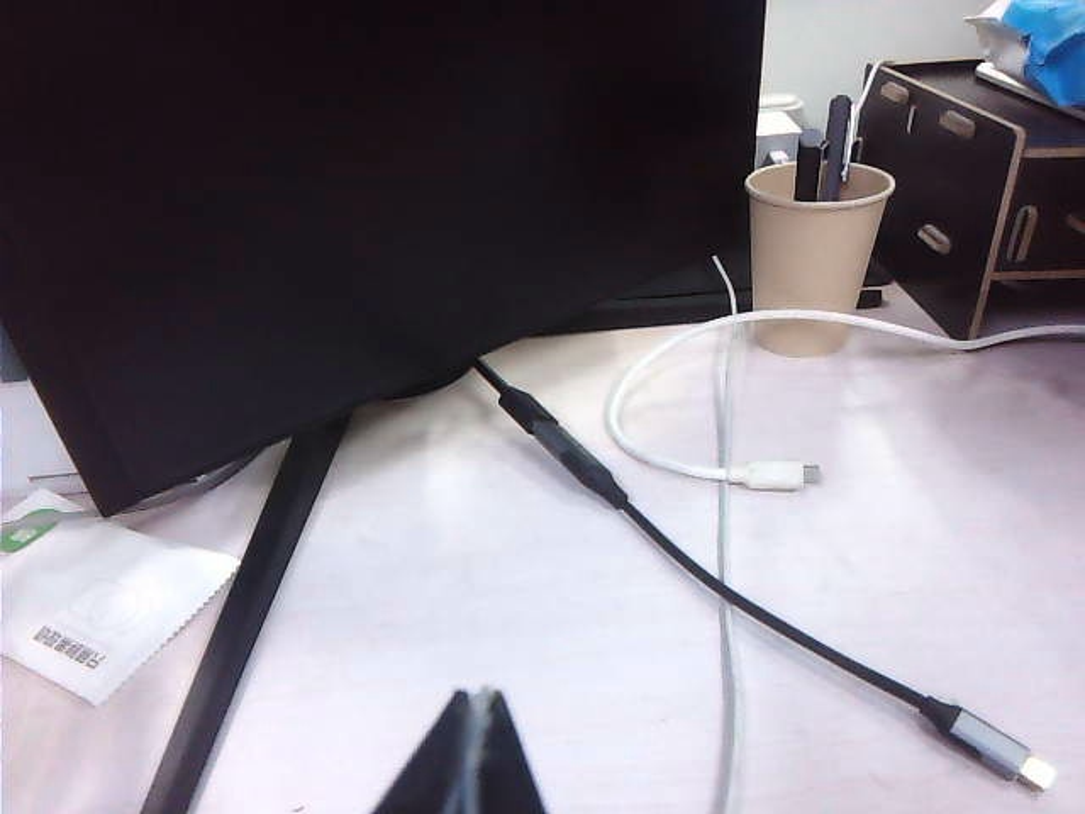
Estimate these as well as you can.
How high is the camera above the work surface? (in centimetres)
22.4

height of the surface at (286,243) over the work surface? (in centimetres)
12.7

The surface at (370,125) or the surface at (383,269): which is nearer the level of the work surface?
surface at (383,269)

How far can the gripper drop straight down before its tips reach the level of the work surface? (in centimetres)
14.2

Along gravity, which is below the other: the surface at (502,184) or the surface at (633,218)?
surface at (633,218)

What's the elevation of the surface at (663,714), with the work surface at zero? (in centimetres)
0.0

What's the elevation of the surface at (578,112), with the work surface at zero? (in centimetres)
14.8

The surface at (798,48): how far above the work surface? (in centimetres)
12.7

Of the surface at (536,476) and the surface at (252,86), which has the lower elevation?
surface at (536,476)

